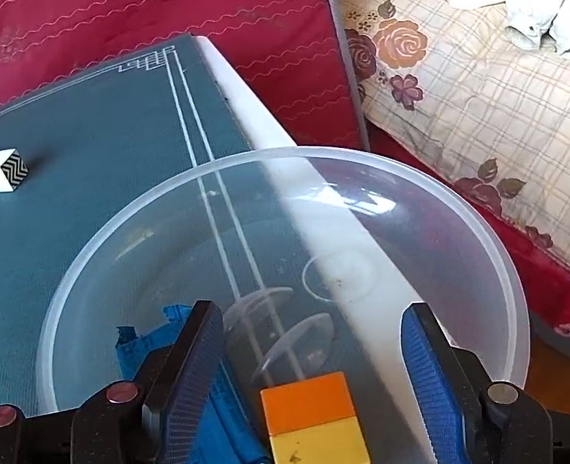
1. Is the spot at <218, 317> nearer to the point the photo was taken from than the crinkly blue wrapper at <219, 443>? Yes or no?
yes
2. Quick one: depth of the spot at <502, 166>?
~75.9 centimeters
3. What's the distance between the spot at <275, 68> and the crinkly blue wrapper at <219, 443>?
~73.0 centimeters
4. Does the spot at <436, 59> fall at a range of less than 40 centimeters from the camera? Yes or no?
no
